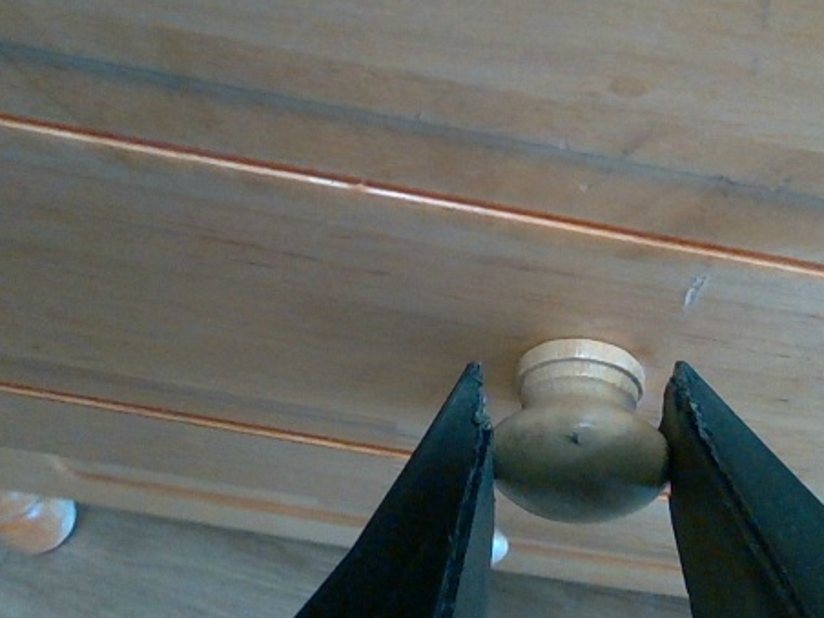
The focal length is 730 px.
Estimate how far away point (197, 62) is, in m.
0.07
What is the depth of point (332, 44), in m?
0.07
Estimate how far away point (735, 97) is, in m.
0.07
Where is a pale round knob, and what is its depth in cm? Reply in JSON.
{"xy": [578, 460], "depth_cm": 8.8}
